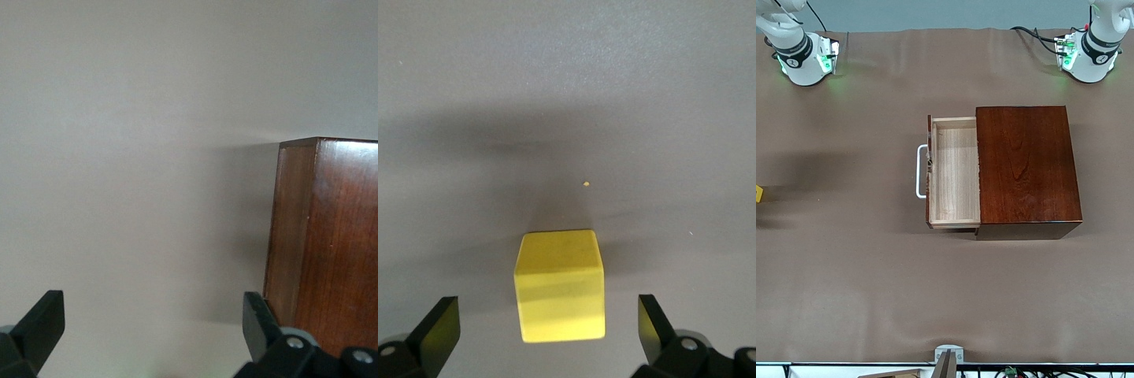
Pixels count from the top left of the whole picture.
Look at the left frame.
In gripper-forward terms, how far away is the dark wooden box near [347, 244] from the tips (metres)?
0.264 metres
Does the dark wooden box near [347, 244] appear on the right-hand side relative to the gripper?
yes
